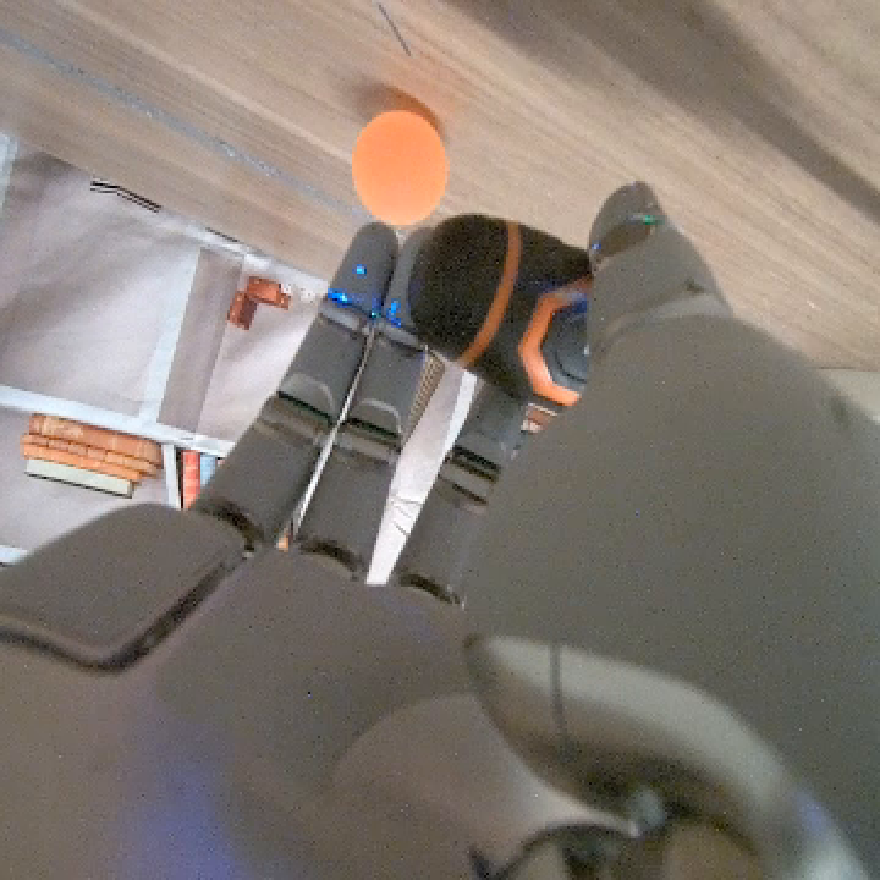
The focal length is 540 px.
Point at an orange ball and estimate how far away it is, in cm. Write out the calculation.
Pixel: (399, 155)
Endpoints: (353, 167), (448, 167)
Size in the image = 448 - 353 = 95 px
True size ≈ 4.0 cm
Distance from the camera = focal length · true size / size in the image = 540 · 4.0 / 95 = 22.7 cm
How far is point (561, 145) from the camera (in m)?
0.212
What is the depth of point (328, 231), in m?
0.430
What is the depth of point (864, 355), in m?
0.296
